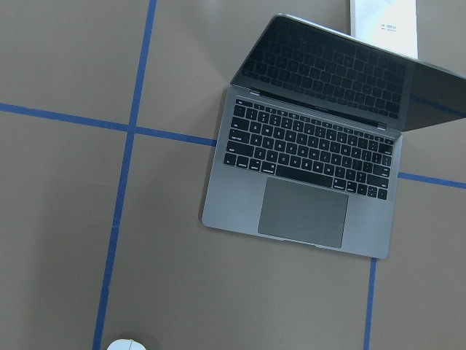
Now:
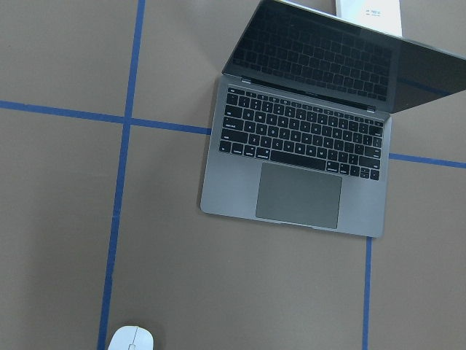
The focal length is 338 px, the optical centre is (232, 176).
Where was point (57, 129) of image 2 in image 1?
[59, 135]
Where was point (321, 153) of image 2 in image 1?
[328, 170]
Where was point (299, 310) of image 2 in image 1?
[298, 331]
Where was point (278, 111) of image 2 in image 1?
[286, 125]
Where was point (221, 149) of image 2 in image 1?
[226, 161]
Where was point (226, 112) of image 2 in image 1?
[233, 124]
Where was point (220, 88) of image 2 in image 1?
[227, 99]
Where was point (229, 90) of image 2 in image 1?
[237, 101]
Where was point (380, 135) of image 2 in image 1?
[390, 154]
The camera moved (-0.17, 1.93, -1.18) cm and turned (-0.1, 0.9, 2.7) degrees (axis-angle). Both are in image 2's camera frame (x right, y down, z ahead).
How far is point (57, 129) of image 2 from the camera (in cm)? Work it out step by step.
Match in image 1: (59, 135)
Lens distortion: small
Corrected for the turn = (59, 135) rotated by (0.1, -0.9, -2.7) degrees = (50, 142)
Disparity in y = 142 - 129 = 13 px
Pixels from centre = 142 - 176 = -34 px
Depth = (focal length · move down - pixels from centre · move ahead) / disparity = (338 · 1.93 - (-34) · (-1.18)) / 13 = (652.34 - 40.12) / 13 = 612.22 / 13 = 47.1 cm
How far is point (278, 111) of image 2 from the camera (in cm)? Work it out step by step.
Match in image 1: (286, 125)
Lens distortion: small
Corrected for the turn = (286, 125) rotated by (0.1, -0.9, -2.7) degrees = (278, 122)
Disparity in y = 122 - 111 = 11 px
Pixels from centre = 122 - 176 = -54 px
Depth = (focal length · move down - pixels from centre · move ahead) / disparity = (338 · 1.93 - (-54) · (-1.18)) / 11 = (652.34 - 63.72) / 11 = 588.62 / 11 = 53.5 cm
